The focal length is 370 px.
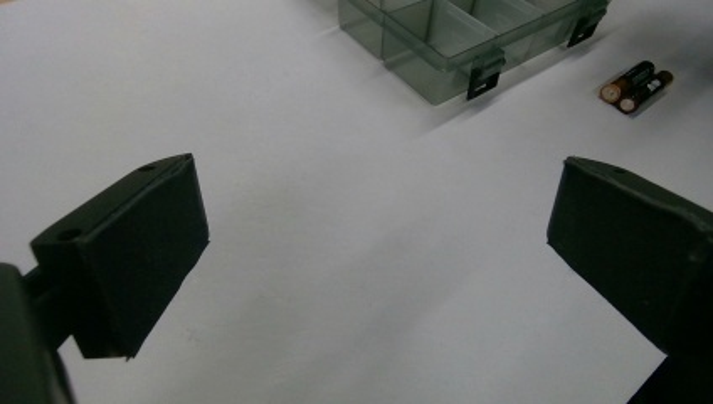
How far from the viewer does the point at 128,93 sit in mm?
262

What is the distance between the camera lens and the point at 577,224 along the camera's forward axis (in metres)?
0.09

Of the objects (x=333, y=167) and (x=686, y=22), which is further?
(x=686, y=22)

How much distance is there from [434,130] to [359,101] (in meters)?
0.06

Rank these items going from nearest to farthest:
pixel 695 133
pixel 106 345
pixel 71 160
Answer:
pixel 106 345 → pixel 71 160 → pixel 695 133

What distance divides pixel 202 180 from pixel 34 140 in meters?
0.12

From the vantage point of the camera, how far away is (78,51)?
0.29 m

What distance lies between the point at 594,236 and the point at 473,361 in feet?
0.35

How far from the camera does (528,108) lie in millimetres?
265

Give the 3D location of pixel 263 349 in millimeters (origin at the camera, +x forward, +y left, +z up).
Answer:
(169, 43, -68)

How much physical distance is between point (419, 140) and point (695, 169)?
0.18 m

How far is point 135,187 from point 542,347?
182 millimetres

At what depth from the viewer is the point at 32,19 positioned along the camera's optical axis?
307mm

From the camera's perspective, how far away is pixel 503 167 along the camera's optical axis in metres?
0.23

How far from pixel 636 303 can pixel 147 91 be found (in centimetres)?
30.0

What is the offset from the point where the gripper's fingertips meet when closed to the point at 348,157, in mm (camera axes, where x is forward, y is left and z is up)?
(127, 10, 24)

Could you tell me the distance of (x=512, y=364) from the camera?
169 mm

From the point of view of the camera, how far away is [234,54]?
0.29 metres

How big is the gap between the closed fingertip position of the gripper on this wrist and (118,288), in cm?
6.8

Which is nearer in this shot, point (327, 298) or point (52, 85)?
point (327, 298)

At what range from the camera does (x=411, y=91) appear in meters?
0.27

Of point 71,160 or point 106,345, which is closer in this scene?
point 106,345

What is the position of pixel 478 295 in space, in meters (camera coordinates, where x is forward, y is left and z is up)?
(0.187, -0.062, -0.048)

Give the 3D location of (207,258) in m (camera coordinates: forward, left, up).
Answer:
(0.194, 0.079, -0.030)

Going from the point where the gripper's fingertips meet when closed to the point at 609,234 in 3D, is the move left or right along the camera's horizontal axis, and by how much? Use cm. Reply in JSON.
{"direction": "right", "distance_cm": 5.1}

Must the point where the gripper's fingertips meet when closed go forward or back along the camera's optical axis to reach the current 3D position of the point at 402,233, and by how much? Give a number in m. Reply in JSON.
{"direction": "forward", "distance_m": 0.098}

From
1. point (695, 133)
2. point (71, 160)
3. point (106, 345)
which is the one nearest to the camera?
point (106, 345)
